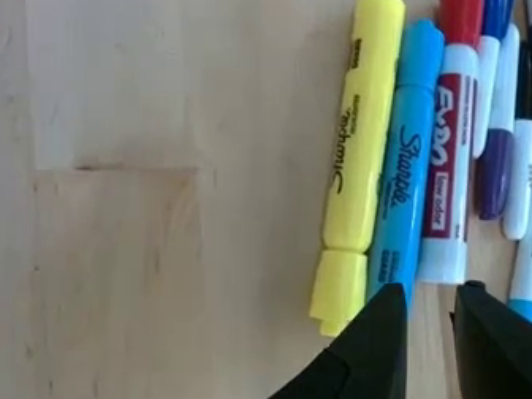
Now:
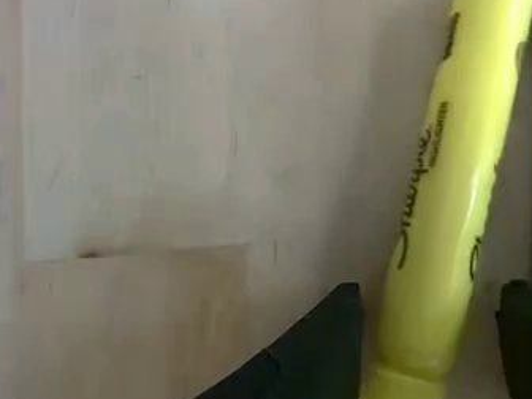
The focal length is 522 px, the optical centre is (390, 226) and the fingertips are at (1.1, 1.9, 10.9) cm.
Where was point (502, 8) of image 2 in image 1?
[387, 40]
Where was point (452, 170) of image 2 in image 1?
[364, 137]
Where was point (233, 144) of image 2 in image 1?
[188, 102]
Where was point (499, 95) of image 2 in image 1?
[386, 93]
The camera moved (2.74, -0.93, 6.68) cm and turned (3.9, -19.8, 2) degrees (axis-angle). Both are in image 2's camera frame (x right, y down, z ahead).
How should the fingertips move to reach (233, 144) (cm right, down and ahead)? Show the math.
Same point in image 1: (188, 102)
Lens distortion: small
With the camera's turn undone = (188, 102) rotated by (-3.9, 19.8, -2) degrees = (376, 150)
Disparity in x = 376 − 233 = 143 px
Pixels from centre = 376 − 390 = -14 px
Depth = (focal length × move right − pixels from centre × move ahead) ÷ disparity = (522 × 2.74 − (-14) × 6.68) ÷ 143 = (1430.28 − (-93.52)) ÷ 143 = 1523.8 ÷ 143 = 10.7 cm
Right of the camera = (x − centre x) × depth ÷ focal length = (233 − 390) × 10.7 ÷ 522 = -3.2 cm
Down from the camera = (y − centre y) × depth ÷ focal length = (144 − 226) × 10.7 ÷ 522 = -1.7 cm
Offset = (right, down, depth) − fingertips = (-3.2, -1.7, 10.7) − (1.1, 1.9, 10.9) = (-4.3, -3.6, -0.2) cm
Would the fingertips close on that exact spot? no
